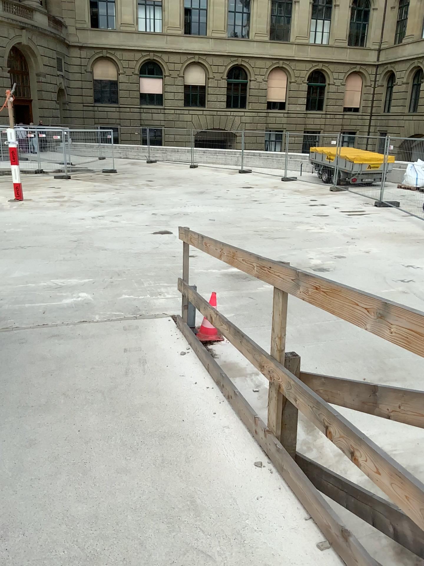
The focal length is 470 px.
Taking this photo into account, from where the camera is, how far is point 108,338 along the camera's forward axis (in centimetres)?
448

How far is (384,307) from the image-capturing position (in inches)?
60.1

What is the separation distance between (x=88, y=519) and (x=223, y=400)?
4.33ft

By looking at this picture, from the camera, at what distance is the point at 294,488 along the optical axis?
219 cm

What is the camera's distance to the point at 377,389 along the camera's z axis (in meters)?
1.86

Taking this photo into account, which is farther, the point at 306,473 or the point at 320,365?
the point at 320,365

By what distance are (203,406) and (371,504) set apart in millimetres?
1438

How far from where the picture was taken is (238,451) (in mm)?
2635

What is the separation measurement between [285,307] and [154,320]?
284 cm

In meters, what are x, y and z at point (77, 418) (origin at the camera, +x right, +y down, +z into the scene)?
(-0.87, 0.87, 3.02)

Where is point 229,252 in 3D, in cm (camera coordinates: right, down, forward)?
(11, -19, 302)

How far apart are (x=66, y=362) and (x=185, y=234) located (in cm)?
147

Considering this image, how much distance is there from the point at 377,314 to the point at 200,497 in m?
1.30

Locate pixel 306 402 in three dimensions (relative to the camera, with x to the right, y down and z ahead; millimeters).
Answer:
(409, 526, 2049)

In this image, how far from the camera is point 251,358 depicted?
2602 millimetres

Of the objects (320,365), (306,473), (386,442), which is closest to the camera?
(306,473)

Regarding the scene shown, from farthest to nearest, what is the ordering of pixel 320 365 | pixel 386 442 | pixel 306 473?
pixel 320 365 > pixel 386 442 > pixel 306 473

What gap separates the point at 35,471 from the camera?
2.46 metres

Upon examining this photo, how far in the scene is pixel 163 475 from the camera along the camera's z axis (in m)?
2.42

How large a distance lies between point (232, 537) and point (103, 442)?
1.03m

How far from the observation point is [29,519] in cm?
211
